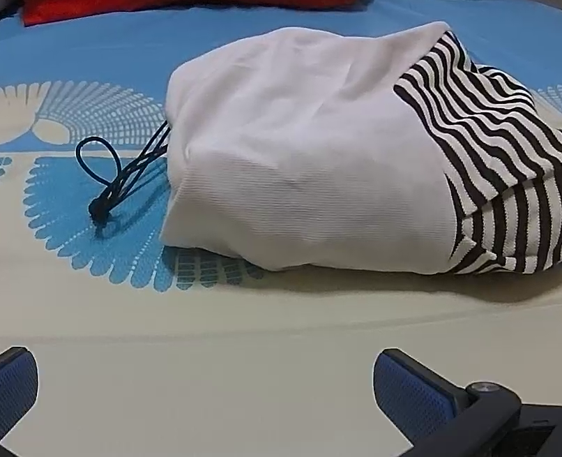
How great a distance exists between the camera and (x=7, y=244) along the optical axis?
0.32 meters

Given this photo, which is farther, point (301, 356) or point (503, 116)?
point (503, 116)

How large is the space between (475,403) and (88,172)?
1.194 ft

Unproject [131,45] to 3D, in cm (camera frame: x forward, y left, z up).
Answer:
(62.1, 18.8, 23.9)

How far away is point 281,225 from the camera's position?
0.936 feet

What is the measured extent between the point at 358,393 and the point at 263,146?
143mm

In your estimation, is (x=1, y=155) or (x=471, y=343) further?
(x=1, y=155)

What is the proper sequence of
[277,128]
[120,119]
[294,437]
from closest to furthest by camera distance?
[294,437] → [277,128] → [120,119]

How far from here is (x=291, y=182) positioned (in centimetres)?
28.1

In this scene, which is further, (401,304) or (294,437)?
(401,304)

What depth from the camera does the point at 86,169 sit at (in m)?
0.40

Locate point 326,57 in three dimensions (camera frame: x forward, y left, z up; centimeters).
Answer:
(39.9, -3.9, 13.6)

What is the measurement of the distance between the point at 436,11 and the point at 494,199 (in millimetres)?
666

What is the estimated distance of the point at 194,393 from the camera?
24.9 cm

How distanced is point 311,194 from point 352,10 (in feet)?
2.05

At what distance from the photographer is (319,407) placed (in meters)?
0.25

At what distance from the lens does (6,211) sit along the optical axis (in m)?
0.35

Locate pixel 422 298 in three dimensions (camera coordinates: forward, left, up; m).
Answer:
(0.312, -0.089, -0.043)

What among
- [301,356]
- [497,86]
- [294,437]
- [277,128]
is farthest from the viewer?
[497,86]

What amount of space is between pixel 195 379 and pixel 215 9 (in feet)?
2.13

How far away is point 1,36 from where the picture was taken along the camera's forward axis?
650 millimetres

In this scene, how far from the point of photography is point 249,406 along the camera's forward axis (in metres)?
0.25

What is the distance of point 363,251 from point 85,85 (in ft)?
1.25
